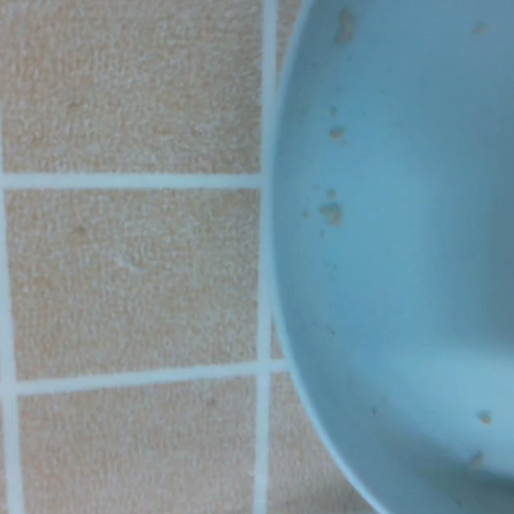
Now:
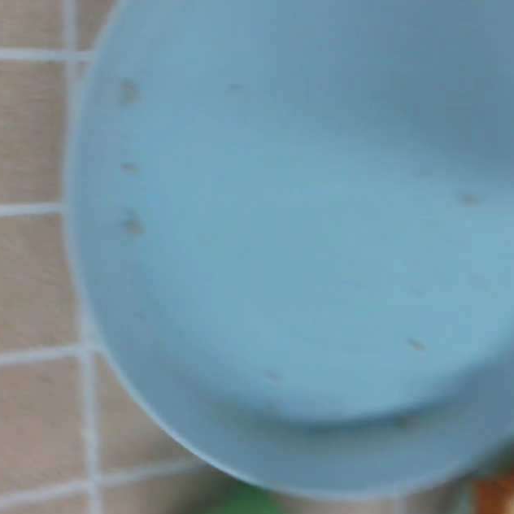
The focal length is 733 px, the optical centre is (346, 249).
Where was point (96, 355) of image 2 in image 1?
[275, 376]
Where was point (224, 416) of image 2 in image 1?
[429, 468]
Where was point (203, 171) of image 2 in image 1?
[436, 139]
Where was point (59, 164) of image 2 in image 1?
[250, 121]
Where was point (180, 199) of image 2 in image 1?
[402, 177]
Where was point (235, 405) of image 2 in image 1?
[443, 452]
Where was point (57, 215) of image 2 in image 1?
[241, 191]
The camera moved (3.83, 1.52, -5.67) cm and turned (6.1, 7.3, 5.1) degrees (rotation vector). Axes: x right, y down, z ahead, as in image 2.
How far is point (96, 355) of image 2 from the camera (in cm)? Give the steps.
In image 1: (275, 376)
Lens distortion: small
Without the rotation = (275, 376) rotated by (-6.1, -7.3, -5.1) degrees = (192, 472)
Shift in y = 472 - 355 = 117 px
Pixels from centre = 472 - 249 = 223 px
Depth = (focal length × move down - pixels from centre × move ahead) / shift = (733 × 1.52 - 223 × (-5.67)) / 117 = (1114.16 - (-1264.41)) / 117 = 2378.57 / 117 = 20.3 cm
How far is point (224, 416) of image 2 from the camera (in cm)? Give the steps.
In image 1: (429, 468)
Lens distortion: small
Without the rotation = (429, 468) rotated by (-6.1, -7.3, -5.1) degrees = (360, 549)
Shift in x = 360 - 224 = 136 px
Pixels from centre = 360 - 346 = 14 px
Depth = (focal length × move right - pixels from centre × move ahead) / shift = (733 × 3.83 - 14 × (-5.67)) / 136 = (2807.39 - (-79.38)) / 136 = 2886.77 / 136 = 21.2 cm
